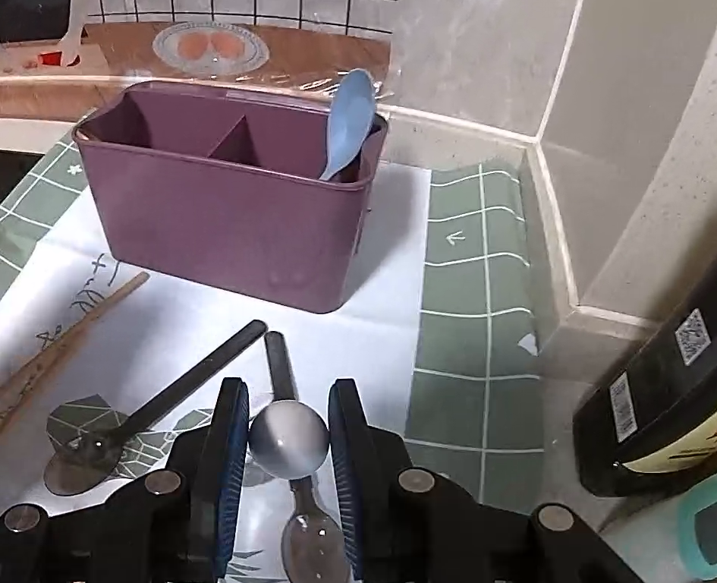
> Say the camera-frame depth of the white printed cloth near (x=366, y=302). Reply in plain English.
Around 31.9 centimetres.
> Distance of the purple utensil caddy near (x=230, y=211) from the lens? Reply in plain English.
About 25.4 centimetres from the camera.
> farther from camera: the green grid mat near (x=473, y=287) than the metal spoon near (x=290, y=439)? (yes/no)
yes
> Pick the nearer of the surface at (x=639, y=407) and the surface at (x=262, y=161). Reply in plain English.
The surface at (x=639, y=407) sits closer.
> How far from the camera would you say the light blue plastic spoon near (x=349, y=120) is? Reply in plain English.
26.9 centimetres, roughly.
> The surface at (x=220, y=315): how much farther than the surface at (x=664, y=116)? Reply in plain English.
The surface at (x=220, y=315) is 10.9 centimetres farther back.
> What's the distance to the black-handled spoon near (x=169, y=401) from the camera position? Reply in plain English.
Around 25.1 centimetres.
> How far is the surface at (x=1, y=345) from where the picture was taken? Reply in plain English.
I'd say 24.9 centimetres.
